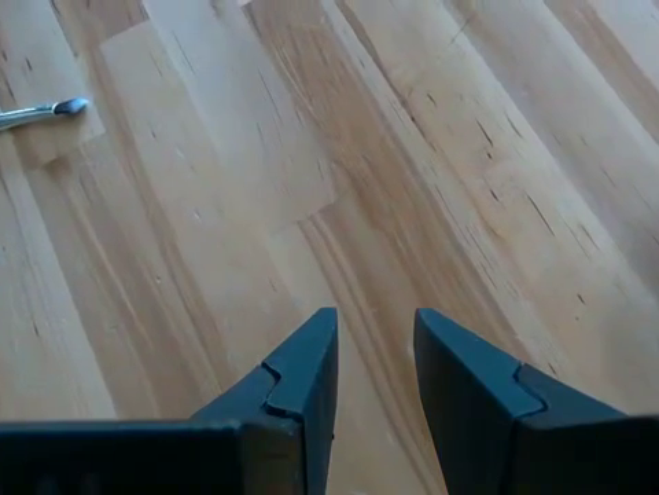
<question>Does pixel 121,164 or pixel 544,403 sit farther from the camera?</question>
<answer>pixel 121,164</answer>
<question>What's the depth of pixel 337,231 in this frame? Give it in centimeters. Number only.</question>
<answer>20</answer>
<question>Give me the range from the camera to pixel 589,36. Give it in centimeters. Number only.</question>
<answer>21</answer>
<question>Tell me how far into the scene pixel 416,257 sits, measured from the camera. Give it in centimeters. Number only.</question>
<answer>20</answer>
<question>Along the viewing direction, how far away is pixel 59,323? Give it in centimeters. Number only.</question>
<answer>20</answer>
